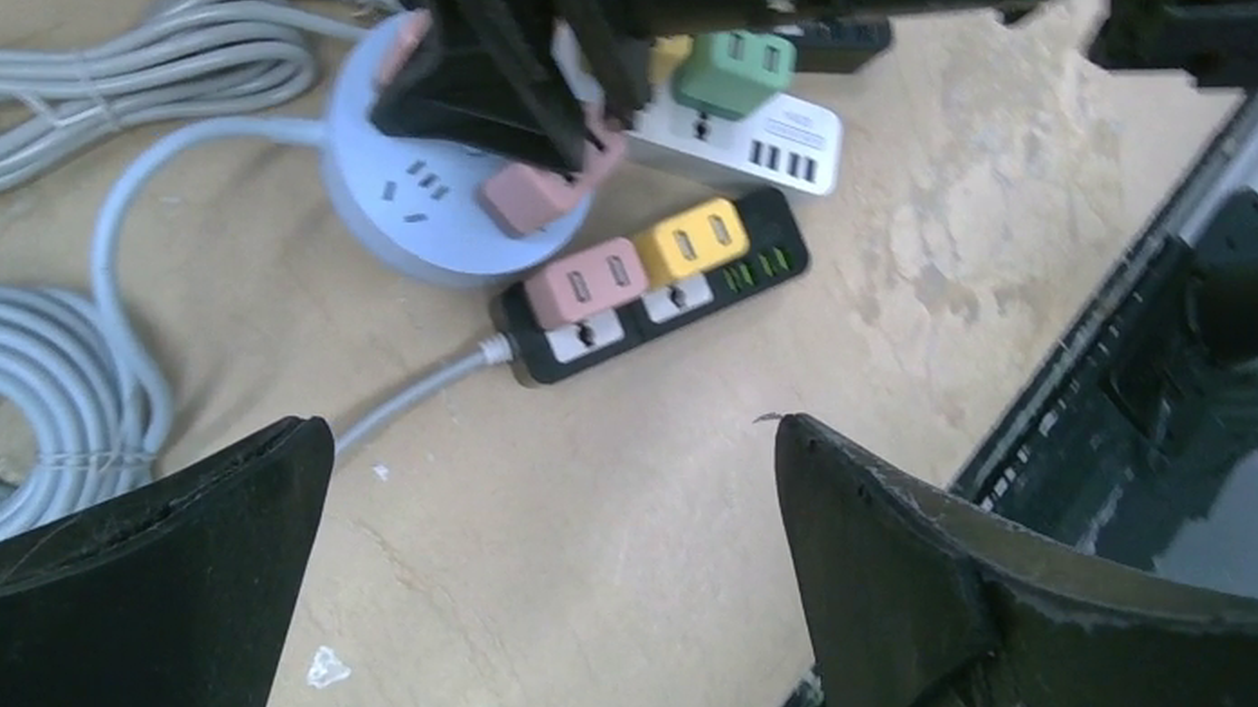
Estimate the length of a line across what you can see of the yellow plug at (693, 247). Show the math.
Actual size ≈ 2.6 cm
Edge pixels: (679, 215), (703, 270)
Size in pixels = sqrt((703 - 679)^2 + (270 - 215)^2) = 60 px
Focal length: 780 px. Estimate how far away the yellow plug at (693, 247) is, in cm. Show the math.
Distance = focal length * actual size / size in pixels = 780 * 2.6 / 60 = 33.8 cm
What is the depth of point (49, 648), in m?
0.072
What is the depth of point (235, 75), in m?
0.338
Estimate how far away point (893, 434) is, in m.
0.433
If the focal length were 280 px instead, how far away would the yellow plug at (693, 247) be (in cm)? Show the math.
Distance = focal length * actual size / size in pixels = 280 * 2.6 / 60 = 12.1 cm
